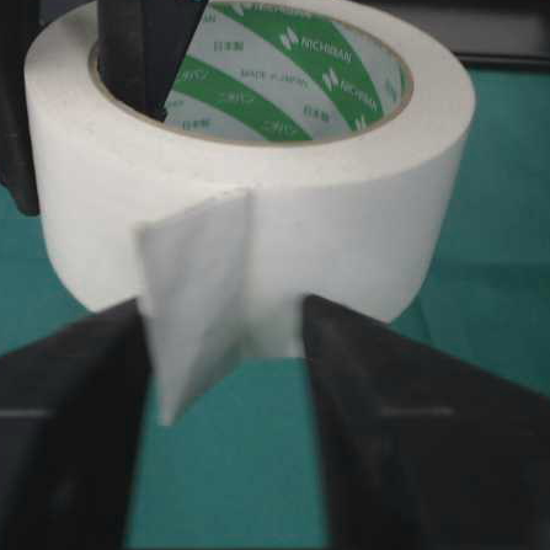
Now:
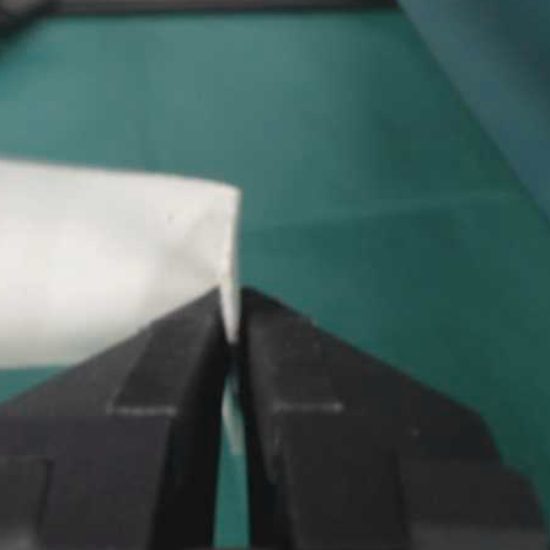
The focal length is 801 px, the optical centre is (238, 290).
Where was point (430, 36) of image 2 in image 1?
out of view
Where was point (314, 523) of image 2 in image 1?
on the gripper
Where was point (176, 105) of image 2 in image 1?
hidden
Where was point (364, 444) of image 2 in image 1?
on the gripper
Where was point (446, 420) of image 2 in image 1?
on the gripper
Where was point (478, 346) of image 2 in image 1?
out of view
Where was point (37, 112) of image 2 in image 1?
hidden
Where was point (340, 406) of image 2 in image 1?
on the gripper
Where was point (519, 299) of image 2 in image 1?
out of view
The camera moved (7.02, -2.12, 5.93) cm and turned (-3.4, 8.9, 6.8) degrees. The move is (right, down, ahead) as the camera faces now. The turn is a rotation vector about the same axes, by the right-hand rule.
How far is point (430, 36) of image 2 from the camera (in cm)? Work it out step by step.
In image 1: out of view, so can't triangulate
Depth by eye: about 54.2 cm
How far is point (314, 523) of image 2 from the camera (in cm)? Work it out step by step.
In image 1: it moves with the camera, so can't triangulate
Depth by eye: about 6.7 cm
